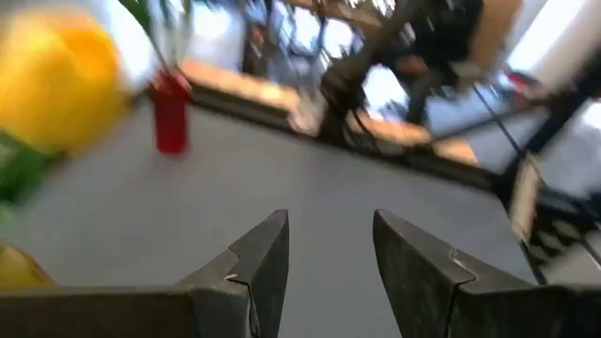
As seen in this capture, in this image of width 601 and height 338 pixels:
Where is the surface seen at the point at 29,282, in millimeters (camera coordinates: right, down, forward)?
(-210, 84, 231)

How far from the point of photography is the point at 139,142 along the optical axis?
0.488 meters

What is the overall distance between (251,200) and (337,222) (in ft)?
0.439

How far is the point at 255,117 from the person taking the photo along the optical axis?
606 millimetres

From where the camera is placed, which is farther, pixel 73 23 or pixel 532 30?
pixel 532 30

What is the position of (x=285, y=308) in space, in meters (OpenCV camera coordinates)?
(-0.020, 0.154, 0.341)

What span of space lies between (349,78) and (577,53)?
4.242 m

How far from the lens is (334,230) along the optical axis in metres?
0.447

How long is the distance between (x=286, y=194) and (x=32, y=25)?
41.1 cm

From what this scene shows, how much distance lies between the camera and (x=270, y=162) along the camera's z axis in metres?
0.529

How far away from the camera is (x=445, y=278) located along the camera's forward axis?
0.201 ft

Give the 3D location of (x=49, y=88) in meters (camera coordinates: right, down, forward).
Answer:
(-0.066, -0.021, 0.078)

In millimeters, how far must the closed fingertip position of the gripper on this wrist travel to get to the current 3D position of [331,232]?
341

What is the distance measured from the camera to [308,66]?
278.5cm

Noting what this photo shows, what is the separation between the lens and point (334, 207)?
0.483 m

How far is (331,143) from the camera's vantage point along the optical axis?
61.2cm

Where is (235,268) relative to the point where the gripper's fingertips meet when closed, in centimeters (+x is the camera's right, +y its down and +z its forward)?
(-2.5, 0.1, -4.5)

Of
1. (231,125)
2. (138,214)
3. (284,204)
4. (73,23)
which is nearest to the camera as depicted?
(73,23)

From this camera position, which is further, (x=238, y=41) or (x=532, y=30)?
(x=532, y=30)

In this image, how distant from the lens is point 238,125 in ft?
1.937

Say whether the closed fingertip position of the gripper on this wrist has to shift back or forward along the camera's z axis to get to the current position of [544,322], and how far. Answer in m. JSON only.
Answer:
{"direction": "back", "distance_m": 0.071}

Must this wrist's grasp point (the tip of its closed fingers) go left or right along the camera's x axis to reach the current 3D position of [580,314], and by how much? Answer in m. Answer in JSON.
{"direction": "right", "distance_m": 0.022}

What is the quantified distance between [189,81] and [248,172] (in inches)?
11.37

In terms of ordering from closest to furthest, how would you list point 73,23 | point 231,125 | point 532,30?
point 73,23 < point 231,125 < point 532,30

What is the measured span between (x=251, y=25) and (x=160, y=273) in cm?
237.3

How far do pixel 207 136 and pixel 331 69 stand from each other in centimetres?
25.2

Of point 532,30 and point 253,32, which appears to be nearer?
point 253,32
